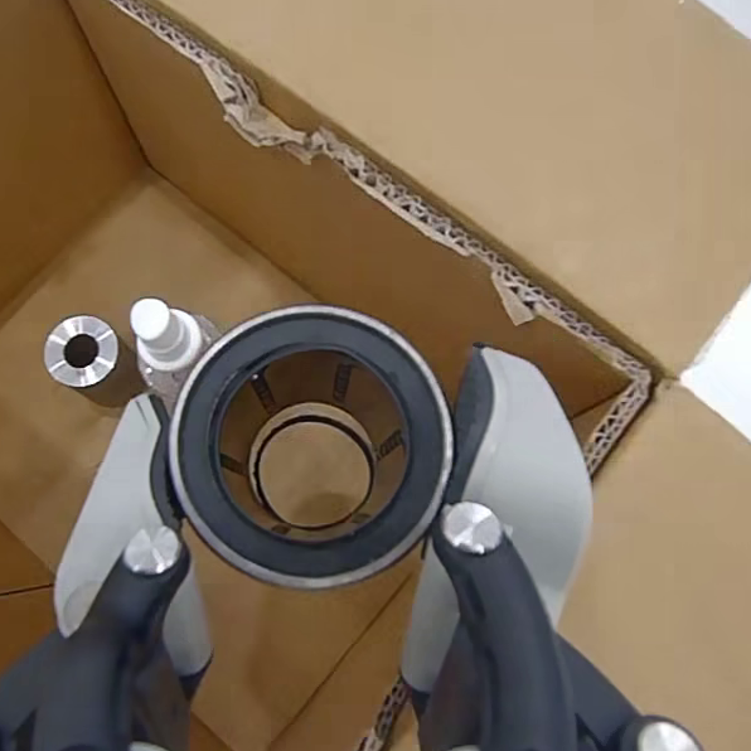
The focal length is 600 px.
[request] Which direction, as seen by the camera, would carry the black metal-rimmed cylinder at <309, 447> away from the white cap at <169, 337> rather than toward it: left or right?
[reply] right
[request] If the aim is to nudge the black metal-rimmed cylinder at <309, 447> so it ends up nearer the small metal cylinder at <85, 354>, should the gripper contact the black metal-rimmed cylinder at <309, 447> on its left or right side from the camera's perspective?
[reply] right
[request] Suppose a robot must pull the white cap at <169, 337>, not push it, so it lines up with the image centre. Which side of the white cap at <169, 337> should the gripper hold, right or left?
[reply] right
